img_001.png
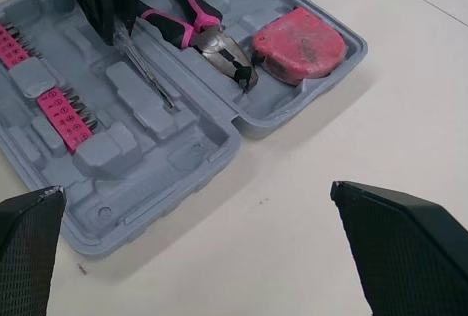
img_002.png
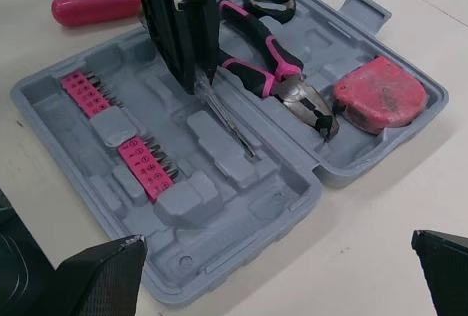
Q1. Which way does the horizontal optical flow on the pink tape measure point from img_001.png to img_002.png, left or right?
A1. right

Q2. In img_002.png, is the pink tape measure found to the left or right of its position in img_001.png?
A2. right

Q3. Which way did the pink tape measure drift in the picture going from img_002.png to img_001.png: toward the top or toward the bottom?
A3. toward the top

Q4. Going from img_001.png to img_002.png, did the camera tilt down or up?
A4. up

